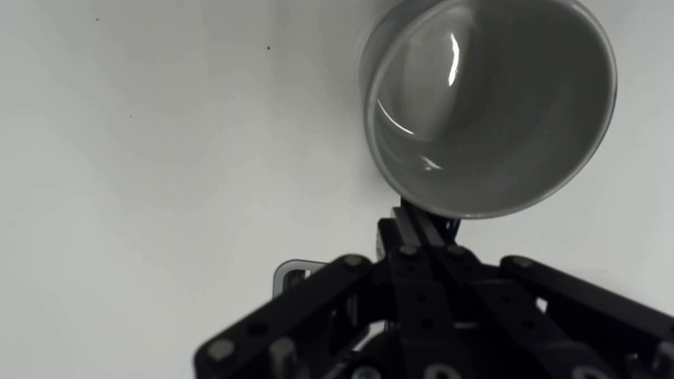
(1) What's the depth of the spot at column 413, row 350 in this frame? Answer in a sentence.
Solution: The spot at column 413, row 350 has a depth from the camera of 8 cm.
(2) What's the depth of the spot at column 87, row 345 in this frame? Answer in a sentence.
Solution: The spot at column 87, row 345 has a depth from the camera of 33 cm.
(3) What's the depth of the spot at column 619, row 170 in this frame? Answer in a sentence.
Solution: The spot at column 619, row 170 has a depth from the camera of 24 cm.
